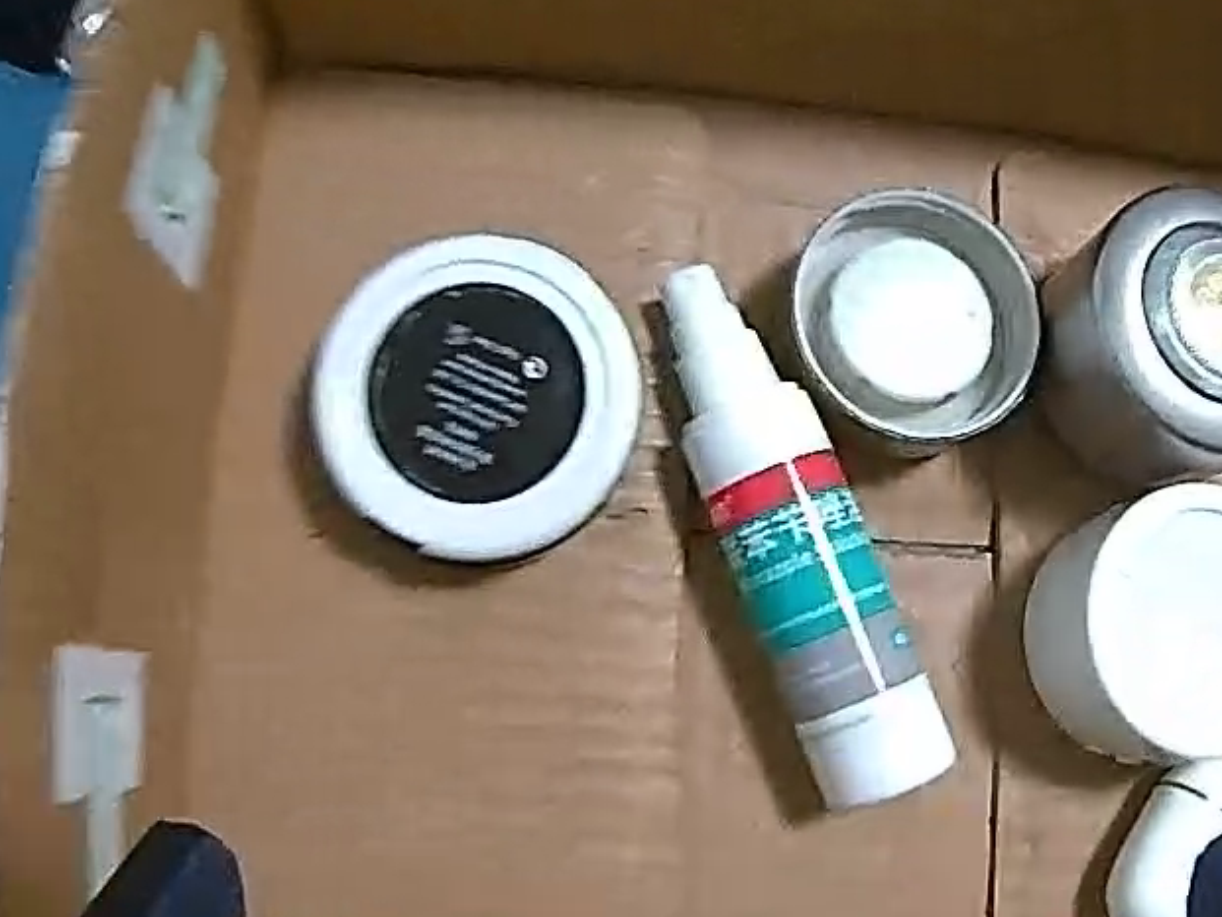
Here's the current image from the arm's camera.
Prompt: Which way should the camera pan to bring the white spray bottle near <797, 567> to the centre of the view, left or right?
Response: right

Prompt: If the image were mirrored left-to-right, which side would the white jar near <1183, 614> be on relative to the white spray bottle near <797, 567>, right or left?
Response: left

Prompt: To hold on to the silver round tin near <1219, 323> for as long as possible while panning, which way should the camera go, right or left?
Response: right

